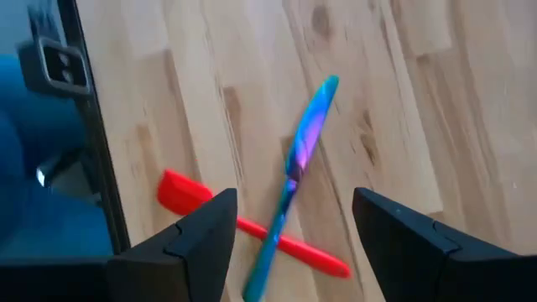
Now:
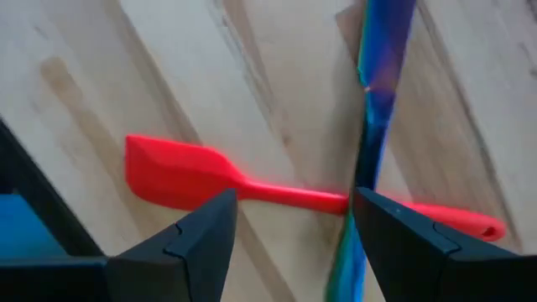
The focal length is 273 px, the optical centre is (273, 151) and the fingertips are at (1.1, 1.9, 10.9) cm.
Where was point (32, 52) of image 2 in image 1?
[134, 118]
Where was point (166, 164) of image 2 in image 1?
[180, 189]
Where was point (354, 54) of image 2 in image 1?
[285, 158]
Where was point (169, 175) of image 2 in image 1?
[180, 196]
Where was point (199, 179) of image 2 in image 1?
[195, 201]
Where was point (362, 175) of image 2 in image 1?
[277, 219]
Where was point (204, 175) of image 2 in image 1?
[198, 200]
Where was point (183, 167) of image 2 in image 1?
[188, 193]
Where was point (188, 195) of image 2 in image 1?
[187, 208]
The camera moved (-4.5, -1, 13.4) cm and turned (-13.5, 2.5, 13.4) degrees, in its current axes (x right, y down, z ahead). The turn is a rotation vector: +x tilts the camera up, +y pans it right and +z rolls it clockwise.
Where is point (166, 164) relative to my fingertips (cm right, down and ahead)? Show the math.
Same point in image 1: (180, 189)
Lens distortion: small, but the parallax is too slight for a reliable depth
Estimated depth: about 14.7 cm
Right of the camera = (x - centre x) * depth / focal length = (166 - 273) * 14.7 / 273 = -5.8 cm
Down from the camera = (y - centre y) * depth / focal length = (164 - 151) * 14.7 / 273 = 0.7 cm
From the fingertips = (right, down, depth) - fingertips = (-5.8, 0.7, 14.7) - (1.1, 1.9, 10.9) = (-6.9, -1.2, 3.8) cm
Between the fingers? no
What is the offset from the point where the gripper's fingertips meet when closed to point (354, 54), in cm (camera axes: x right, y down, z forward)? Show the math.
Same point in image 1: (285, 158)
Lens distortion: small
With the camera's turn undone = (285, 158) rotated by (13.5, -2.5, -13.4) degrees = (267, 92)
Shift in x = 267 - 354 = -87 px
Pixels from centre = 267 - 273 = -6 px
Depth = (focal length * move right - pixels from centre * move ahead) / shift = (273 * (-4.5) - (-6) * 13.4) / (-87) = (-1228.5 - (-80.4)) / (-87) = -1148.1 / (-87) = 13.2 cm
Right of the camera = (x - centre x) * depth / focal length = (354 - 273) * 13.2 / 273 = 3.9 cm
Down from the camera = (y - centre y) * depth / focal length = (54 - 151) * 13.2 / 273 = -4.7 cm
From the fingertips = (right, down, depth) - fingertips = (3.9, -4.7, 13.2) - (1.1, 1.9, 10.9) = (2.8, -6.6, 2.3) cm
Between the fingers? no
